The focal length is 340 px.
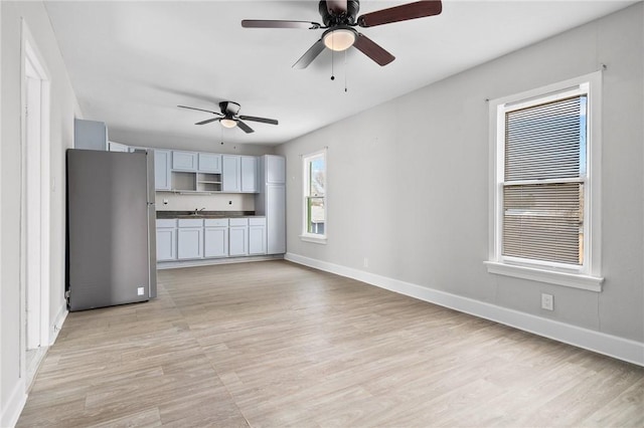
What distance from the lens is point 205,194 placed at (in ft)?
25.2

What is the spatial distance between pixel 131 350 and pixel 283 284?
2.59m

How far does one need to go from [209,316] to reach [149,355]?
0.99m

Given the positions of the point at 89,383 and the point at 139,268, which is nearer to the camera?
the point at 89,383

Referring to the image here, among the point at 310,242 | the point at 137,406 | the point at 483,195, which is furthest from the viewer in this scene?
the point at 310,242

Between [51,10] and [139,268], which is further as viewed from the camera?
[139,268]

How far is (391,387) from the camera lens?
7.25 feet

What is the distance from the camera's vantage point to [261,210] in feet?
25.9

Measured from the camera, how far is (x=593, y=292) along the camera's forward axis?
110 inches

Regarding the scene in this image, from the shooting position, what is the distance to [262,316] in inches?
145

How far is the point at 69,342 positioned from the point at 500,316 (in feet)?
13.2

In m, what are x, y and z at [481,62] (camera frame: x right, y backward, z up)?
(1.67, -3.61, 1.59)

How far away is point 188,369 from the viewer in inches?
98.1

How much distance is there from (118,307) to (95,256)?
663mm

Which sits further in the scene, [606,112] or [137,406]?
[606,112]

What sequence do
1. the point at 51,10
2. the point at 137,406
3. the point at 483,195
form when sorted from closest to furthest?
1. the point at 137,406
2. the point at 51,10
3. the point at 483,195

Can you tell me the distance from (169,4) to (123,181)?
231 centimetres

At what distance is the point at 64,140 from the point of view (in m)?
3.69

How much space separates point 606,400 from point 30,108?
4520 mm

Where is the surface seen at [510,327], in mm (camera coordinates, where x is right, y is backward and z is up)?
(1818, -3312, -1091)

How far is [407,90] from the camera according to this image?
4.48 metres

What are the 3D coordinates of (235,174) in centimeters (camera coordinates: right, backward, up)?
(-192, -766, 89)

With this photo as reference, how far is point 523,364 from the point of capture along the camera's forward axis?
2.54 m
